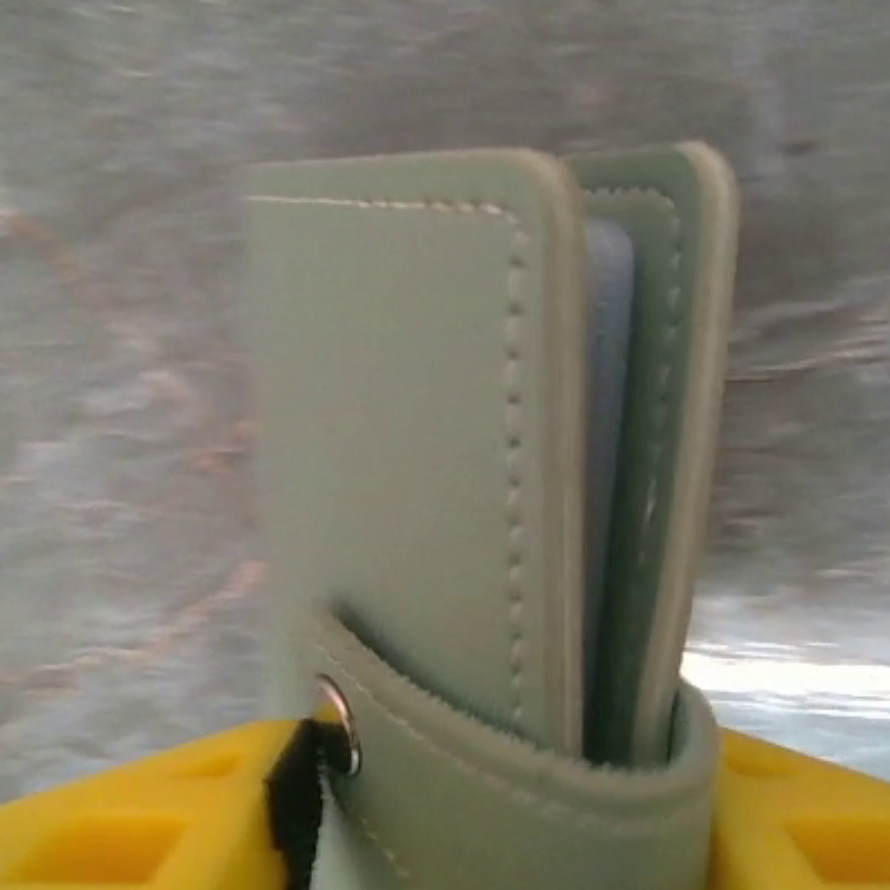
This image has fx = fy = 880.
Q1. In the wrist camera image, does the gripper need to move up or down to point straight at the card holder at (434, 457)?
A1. up

